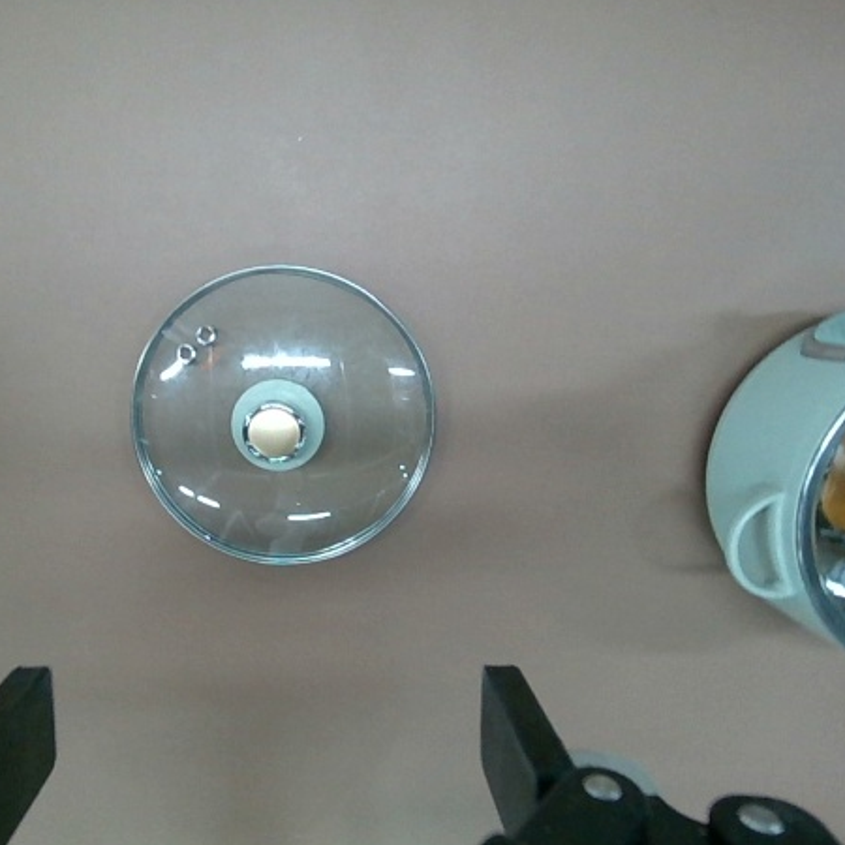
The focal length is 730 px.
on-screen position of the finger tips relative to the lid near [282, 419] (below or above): below
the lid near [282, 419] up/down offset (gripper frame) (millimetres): 20 up
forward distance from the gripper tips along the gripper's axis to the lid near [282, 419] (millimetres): 382
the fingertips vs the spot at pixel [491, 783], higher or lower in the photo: higher
